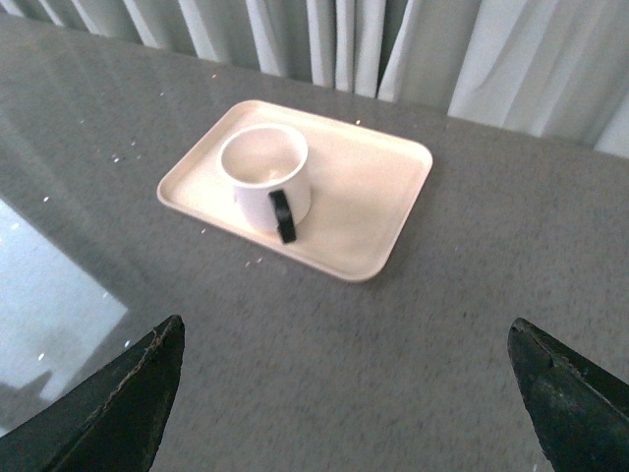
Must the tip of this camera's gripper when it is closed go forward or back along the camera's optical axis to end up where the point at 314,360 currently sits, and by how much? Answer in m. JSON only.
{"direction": "forward", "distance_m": 0.266}

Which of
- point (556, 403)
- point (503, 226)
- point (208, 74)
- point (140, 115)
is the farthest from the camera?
point (208, 74)

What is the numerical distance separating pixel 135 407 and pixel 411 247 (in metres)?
0.385

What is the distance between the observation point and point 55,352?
1.268 ft

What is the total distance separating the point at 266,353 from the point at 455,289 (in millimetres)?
199

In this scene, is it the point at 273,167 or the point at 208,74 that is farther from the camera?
the point at 208,74

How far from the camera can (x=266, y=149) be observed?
446 mm

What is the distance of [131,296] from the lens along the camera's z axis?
0.420 meters

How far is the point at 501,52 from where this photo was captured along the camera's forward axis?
17.37 inches

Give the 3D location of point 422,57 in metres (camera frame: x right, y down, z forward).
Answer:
(0.145, -0.248, 0.527)

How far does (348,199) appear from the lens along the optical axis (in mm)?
478

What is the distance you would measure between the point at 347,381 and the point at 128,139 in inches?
18.65

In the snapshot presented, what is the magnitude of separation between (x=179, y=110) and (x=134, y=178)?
0.497 ft

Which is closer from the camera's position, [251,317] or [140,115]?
[251,317]

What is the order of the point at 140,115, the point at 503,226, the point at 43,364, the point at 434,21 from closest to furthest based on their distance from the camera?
1. the point at 43,364
2. the point at 503,226
3. the point at 434,21
4. the point at 140,115

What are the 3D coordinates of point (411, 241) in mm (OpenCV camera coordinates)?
(108, 1, 437)

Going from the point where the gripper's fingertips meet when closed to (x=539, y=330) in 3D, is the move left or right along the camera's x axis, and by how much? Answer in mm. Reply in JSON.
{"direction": "right", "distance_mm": 45}

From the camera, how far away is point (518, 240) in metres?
0.429

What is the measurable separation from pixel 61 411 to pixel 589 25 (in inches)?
20.71

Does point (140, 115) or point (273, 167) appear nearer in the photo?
point (273, 167)

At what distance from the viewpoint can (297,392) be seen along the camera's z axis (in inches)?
13.76

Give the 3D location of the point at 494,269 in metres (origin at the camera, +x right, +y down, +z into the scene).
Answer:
(0.189, 0.031, 0.409)

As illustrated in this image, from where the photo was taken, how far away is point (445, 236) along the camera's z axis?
0.438 metres

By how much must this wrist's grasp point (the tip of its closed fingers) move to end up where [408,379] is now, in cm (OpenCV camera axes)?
(7.6, 10.2, 25.0)

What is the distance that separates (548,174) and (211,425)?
1.553 feet

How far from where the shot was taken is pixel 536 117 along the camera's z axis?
50.3 centimetres

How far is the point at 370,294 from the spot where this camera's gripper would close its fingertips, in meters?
0.307
